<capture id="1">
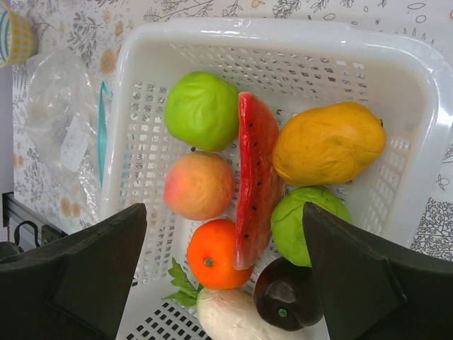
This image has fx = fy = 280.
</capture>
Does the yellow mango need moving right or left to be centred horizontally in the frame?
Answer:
Left
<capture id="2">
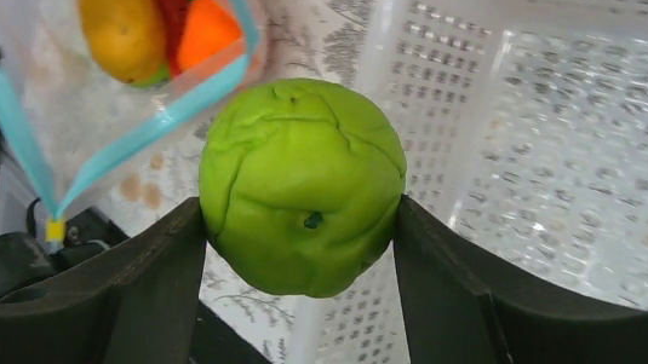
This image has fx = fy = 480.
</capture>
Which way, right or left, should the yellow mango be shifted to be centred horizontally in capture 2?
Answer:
Right
